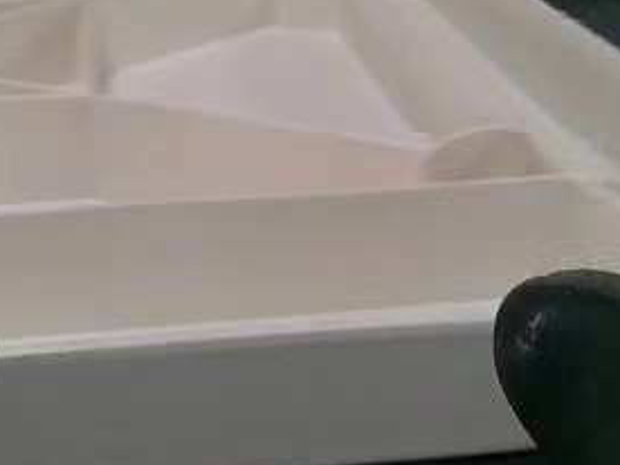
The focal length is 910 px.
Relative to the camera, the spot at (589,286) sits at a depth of 94 mm.
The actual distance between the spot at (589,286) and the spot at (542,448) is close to 22 mm.
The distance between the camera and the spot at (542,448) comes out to 106 mm.
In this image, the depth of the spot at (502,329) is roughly 102 mm.
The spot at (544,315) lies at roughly 94 mm from the camera.
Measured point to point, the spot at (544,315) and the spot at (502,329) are 9 mm apart.
